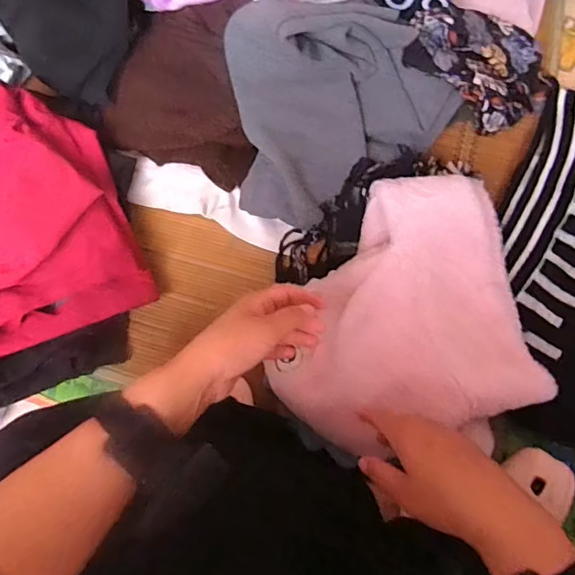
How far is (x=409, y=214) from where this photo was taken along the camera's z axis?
0.523 meters

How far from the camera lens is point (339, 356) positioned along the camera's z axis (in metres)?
0.507

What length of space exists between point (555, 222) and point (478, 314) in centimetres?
18.2

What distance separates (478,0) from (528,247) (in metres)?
0.366

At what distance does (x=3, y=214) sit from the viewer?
534mm

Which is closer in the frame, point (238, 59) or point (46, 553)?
point (46, 553)

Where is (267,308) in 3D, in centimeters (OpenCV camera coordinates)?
(-1.7, 1.4, 40.4)

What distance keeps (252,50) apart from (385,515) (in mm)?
538

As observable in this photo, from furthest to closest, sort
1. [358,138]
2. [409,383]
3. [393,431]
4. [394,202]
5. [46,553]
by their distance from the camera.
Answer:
[358,138] → [394,202] → [409,383] → [393,431] → [46,553]

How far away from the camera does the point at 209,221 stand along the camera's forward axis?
636 millimetres

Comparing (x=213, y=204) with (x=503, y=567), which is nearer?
(x=503, y=567)

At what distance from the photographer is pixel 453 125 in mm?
673

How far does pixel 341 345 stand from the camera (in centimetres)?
51.1

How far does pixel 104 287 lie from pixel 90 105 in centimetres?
26.7

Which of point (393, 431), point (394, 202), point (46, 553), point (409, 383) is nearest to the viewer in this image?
point (46, 553)

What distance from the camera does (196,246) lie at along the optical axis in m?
0.632

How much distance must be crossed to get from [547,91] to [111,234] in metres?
0.628

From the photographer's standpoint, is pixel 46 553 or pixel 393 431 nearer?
pixel 46 553

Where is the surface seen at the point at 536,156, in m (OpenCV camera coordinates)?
(0.323, -0.175, 0.621)

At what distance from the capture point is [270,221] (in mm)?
628

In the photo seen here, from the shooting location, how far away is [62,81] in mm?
612

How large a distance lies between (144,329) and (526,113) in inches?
23.67

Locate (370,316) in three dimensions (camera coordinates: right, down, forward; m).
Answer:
(0.084, 0.025, 0.505)
